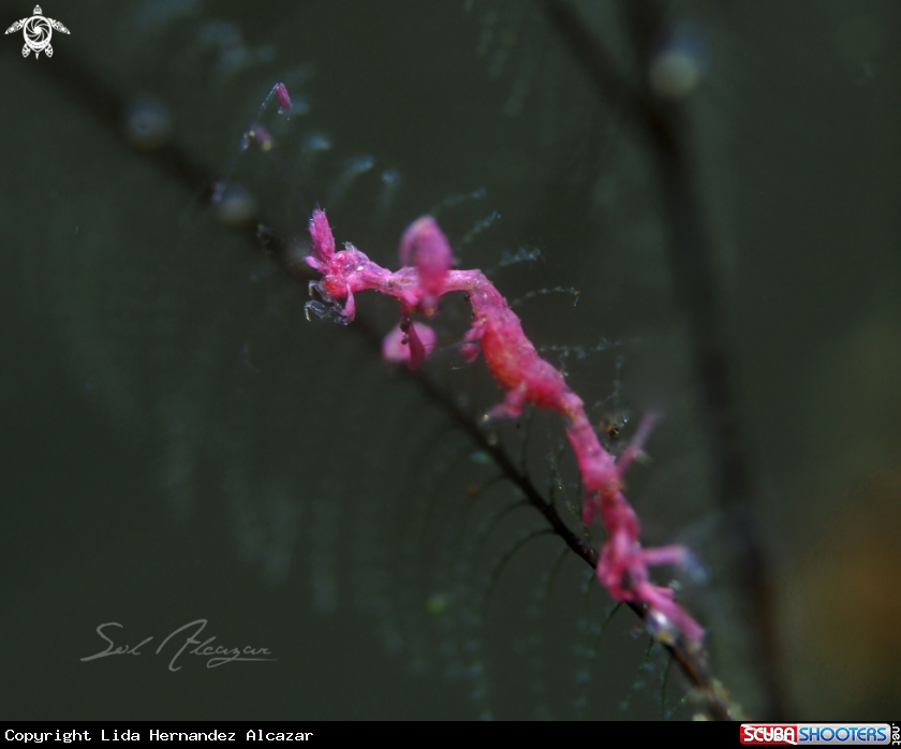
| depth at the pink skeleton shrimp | 17 millimetres |
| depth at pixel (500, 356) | 17 millimetres |
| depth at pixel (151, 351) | 25 millimetres |
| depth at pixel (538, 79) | 24 millimetres |
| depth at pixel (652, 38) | 25 millimetres |
